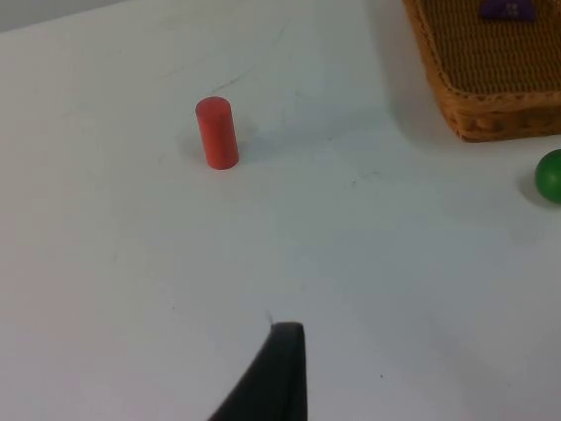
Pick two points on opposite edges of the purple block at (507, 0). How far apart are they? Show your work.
Physical size ≈ 4.7 cm
Opposite edges: (485, 0), (530, 0)
Size in the image = 530 - 485 = 45 px
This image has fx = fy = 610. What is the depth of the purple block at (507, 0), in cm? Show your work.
Distance = focal length · physical size / size in the image = 610 · 4.7 / 45 = 63.7 cm
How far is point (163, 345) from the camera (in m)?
0.429
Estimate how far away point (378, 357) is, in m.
0.421
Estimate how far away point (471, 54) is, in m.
0.633
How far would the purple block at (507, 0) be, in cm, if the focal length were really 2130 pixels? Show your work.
Distance = focal length · physical size / size in the image = 2130 · 4.7 / 45 = 222.5 cm
